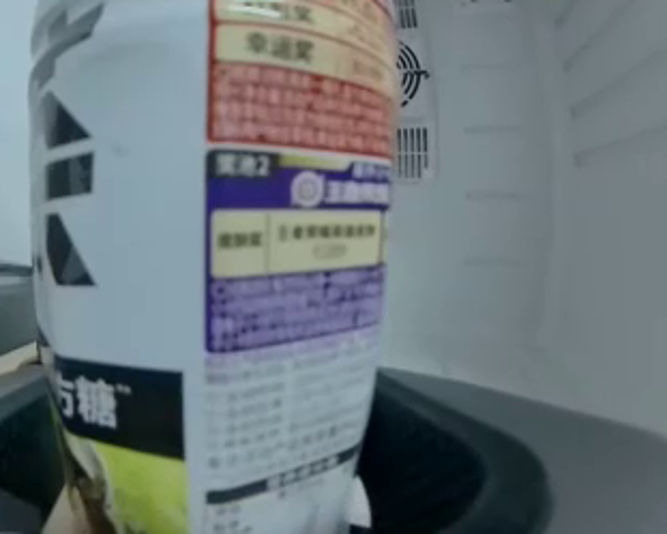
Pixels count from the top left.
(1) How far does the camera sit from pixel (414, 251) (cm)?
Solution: About 32.0 cm
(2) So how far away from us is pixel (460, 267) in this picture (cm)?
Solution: About 31.5 cm
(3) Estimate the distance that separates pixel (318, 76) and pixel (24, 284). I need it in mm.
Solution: About 118 mm
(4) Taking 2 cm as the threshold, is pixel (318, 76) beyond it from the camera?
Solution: Yes
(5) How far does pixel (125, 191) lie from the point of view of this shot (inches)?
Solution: About 1.6 in
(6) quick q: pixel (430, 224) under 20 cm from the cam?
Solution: No
